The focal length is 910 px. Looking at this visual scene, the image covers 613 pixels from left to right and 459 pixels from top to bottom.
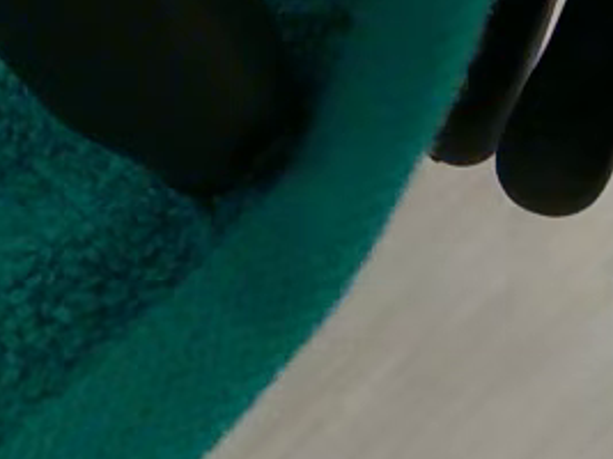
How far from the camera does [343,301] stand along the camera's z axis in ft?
1.643

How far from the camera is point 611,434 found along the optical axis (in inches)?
19.11

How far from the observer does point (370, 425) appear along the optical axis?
1.595 ft

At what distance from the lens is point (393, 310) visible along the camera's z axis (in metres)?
0.500

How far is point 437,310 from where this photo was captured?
500mm

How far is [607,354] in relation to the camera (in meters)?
0.495

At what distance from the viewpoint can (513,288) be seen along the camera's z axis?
50.3 cm
